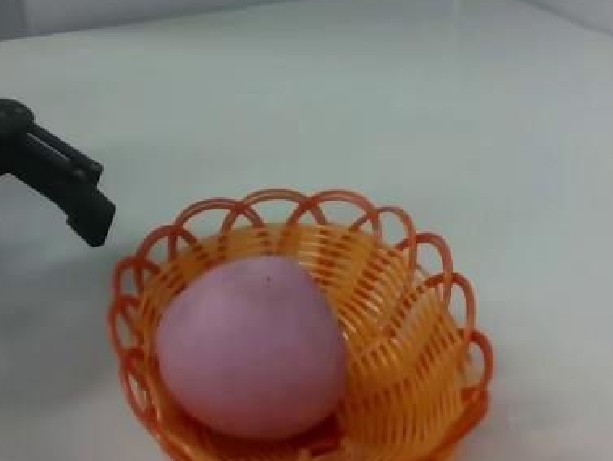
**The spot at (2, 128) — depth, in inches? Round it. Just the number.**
16

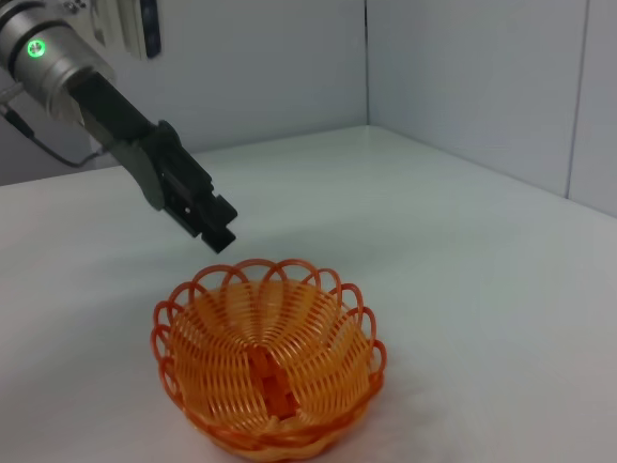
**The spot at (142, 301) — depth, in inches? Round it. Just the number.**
20

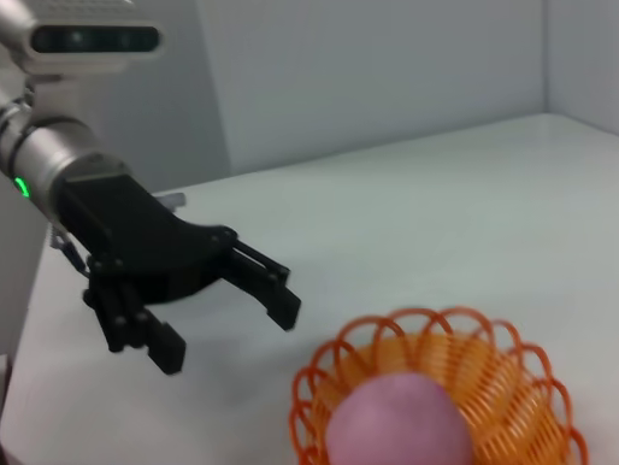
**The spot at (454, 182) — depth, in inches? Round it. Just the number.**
29

